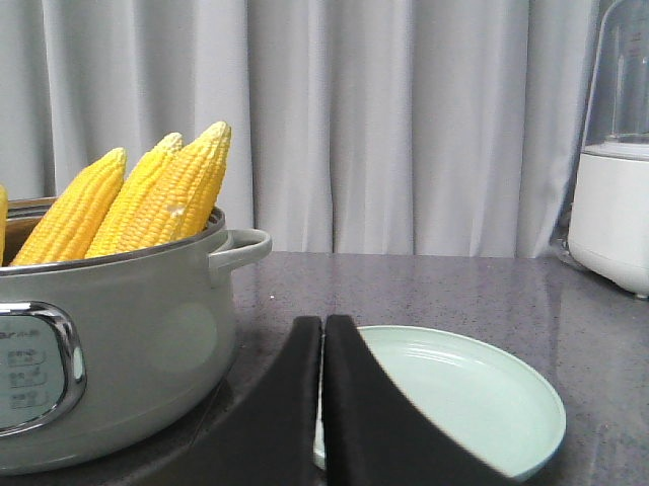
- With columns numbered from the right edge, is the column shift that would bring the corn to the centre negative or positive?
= negative
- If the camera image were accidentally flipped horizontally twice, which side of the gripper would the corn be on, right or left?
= left
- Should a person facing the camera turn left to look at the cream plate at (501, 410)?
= yes
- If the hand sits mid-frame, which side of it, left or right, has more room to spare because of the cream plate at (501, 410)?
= left
